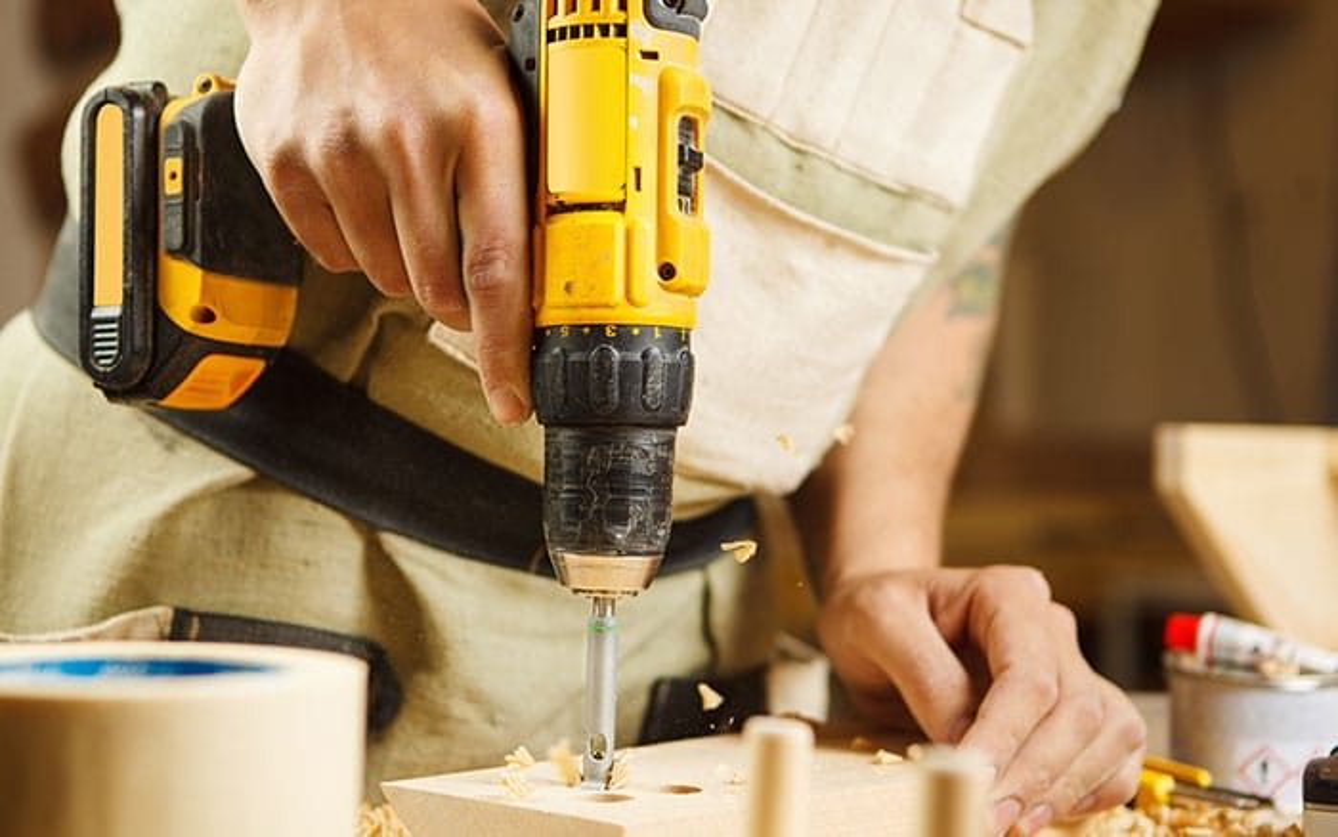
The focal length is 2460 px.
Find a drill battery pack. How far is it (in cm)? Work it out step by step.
Location: (178, 251)
Endpoints: (155, 83), (197, 407)
Span in pixels = sqrt((197 - 155)^2 + (407 - 83)^2) = 327 px
Actual span: about 11.9 cm
Depth = focal length * actual span / span in pixels = 2460 * 11.9 / 327 = 89.5 cm
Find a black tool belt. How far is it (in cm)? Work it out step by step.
Location: (371, 457)
Endpoints: (33, 314), (698, 566)
Span in pixels = sqrt((698 - 33)^2 + (566 - 314)^2) = 711 px
Actual span: about 27.7 cm
Depth = focal length * actual span / span in pixels = 2460 * 27.7 / 711 = 95.8 cm
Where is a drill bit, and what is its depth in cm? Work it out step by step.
Location: (601, 692)
Endpoints: (597, 786), (603, 597)
Span in pixels = sqrt((603 - 597)^2 + (786 - 597)^2) = 189 px
Actual span: about 6.2 cm
Depth = focal length * actual span / span in pixels = 2460 * 6.2 / 189 = 80.7 cm
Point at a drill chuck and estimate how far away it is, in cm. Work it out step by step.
Location: (610, 450)
Endpoints: (603, 595), (614, 325)
Span in pixels = sqrt((614 - 603)^2 + (595 - 325)^2) = 270 px
Actual span: about 8.6 cm
Depth = focal length * actual span / span in pixels = 2460 * 8.6 / 270 = 78.4 cm
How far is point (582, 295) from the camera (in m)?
0.78
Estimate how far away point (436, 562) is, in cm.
97.3
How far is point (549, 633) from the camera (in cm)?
100.8
